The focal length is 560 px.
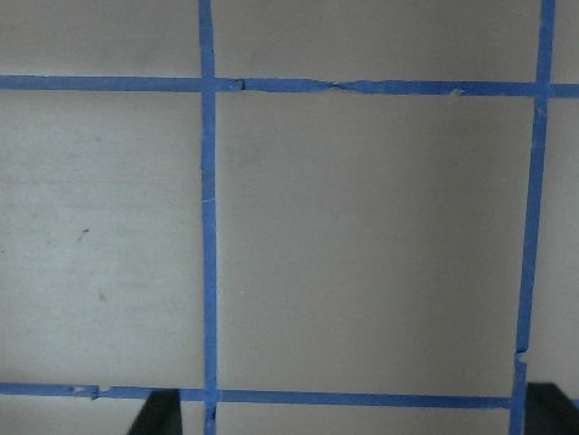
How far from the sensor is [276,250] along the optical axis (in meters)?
0.429

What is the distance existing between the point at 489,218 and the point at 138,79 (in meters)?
0.277

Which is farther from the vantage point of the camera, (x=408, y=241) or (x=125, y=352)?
(x=125, y=352)

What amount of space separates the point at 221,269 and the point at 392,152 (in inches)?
6.15

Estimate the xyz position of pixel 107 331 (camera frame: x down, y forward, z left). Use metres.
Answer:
(0.089, 0.450, 0.142)

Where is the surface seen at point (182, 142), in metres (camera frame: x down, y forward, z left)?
(-0.055, 0.417, 0.079)

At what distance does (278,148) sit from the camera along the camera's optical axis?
0.414 meters

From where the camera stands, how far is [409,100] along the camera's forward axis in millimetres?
401

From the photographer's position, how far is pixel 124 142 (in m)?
0.420

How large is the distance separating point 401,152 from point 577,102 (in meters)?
0.129

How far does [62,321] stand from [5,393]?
3.16 inches

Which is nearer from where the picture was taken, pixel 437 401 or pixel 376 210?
pixel 376 210

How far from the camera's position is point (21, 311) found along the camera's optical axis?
0.451 meters

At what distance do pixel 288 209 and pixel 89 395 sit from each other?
0.221 metres

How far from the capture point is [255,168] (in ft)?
1.371

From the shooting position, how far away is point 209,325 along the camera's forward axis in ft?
1.458

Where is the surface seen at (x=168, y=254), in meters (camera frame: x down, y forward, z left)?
(0.028, 0.435, 0.092)

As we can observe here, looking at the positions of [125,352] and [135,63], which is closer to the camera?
[135,63]

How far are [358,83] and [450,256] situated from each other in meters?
0.146

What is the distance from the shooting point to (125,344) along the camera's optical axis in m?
0.452

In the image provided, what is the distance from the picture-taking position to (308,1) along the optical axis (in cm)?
39.2
